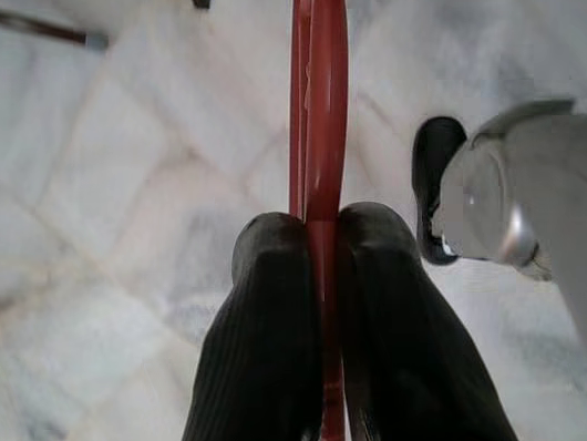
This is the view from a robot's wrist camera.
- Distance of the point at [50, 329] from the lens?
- 75.8 centimeters
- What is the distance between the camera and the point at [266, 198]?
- 64.4 centimeters
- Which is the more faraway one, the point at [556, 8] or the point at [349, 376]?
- the point at [556, 8]
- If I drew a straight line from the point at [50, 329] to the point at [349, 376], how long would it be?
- 82.0 centimeters
